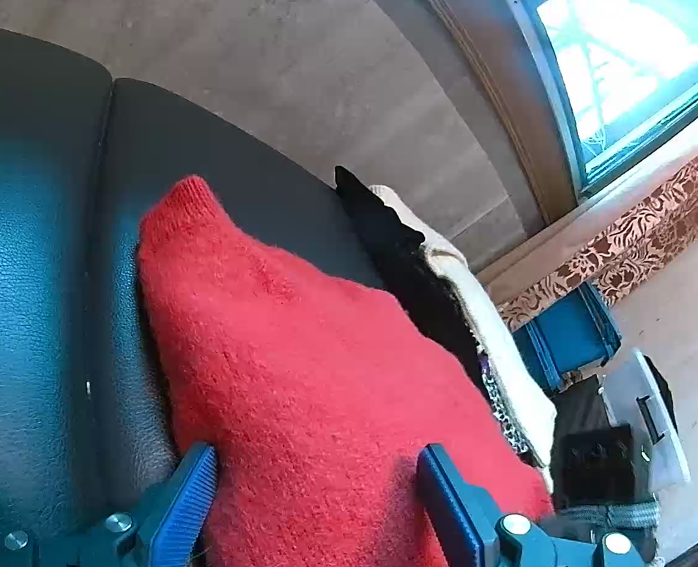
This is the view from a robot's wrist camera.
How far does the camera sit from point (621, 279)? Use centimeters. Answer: ~113.7cm.
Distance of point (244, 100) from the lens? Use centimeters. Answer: ~46.4cm.
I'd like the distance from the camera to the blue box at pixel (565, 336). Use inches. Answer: ~37.2in.
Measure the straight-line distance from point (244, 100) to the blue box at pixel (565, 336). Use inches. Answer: ~38.3in.
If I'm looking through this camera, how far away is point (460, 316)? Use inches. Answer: ~18.7in.
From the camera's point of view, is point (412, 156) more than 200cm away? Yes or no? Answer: No.
